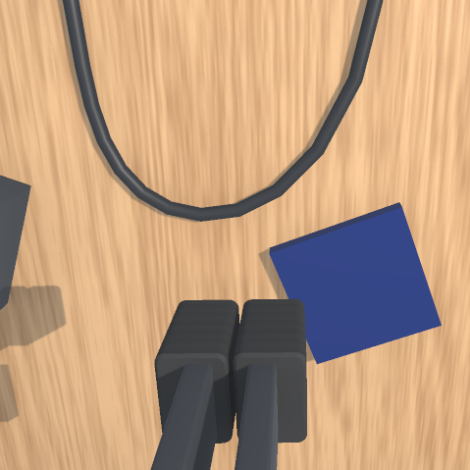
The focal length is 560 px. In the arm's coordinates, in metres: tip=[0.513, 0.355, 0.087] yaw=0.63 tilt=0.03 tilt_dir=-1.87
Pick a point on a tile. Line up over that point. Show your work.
Tile: at (357, 284)
Spot straight below the gripper: (276, 174)
Error right in the image ≈ 0.032 m
Error up in the image ≈ -0.043 m
Image right, in the arm's axes = (cos(yaw), sin(yaw)) = (cos(0.63), sin(0.63)) = (0.808, 0.589)
Image up, in the arm's axes = (-sin(yaw), cos(yaw)) = (-0.589, 0.808)
Move = error right * image right + error up * image up = 0.032 * (0.808, 0.589) + (-0.043) * (-0.589, 0.808) = (0.051, -0.016) m
Goal = tip + move = (0.513, 0.355) + (0.051, -0.016) = (0.564, 0.339) m
Length of the move = sqrt(0.051^2 + (-0.016)^2) = 0.053 m
Lined up to begin with (within 0.02 m)? 0.053 >= 0.02, so no
